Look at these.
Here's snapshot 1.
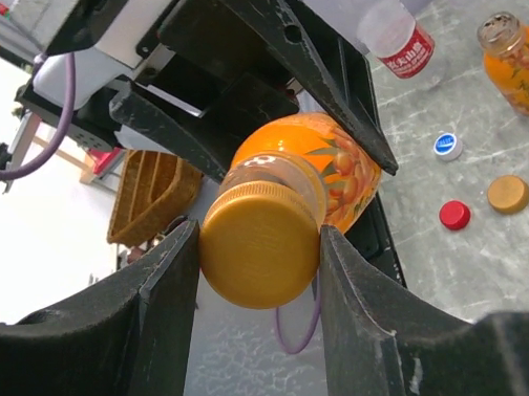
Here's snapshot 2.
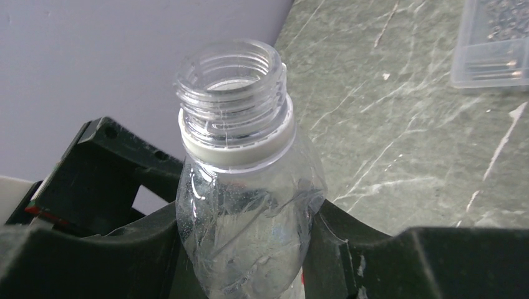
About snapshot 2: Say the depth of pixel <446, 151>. Pixel <446, 151> has a depth from the camera of 354 millimetres.
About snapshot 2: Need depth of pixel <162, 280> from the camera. From where the picture was taken, pixel <162, 280> is about 68 millimetres away.
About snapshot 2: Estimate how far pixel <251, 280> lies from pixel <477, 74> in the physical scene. Measured in 3D, the distance from pixel <477, 74> to pixel <251, 280> is 360 millimetres.
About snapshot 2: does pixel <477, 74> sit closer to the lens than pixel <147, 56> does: yes
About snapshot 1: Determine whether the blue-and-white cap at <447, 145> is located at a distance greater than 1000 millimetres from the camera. no
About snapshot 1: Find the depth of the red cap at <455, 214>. The scene depth at the red cap at <455, 214> is 492 millimetres.
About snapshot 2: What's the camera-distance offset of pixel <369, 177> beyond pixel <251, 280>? Pixel <369, 177> is more remote from the camera than pixel <251, 280> by 315 millimetres.
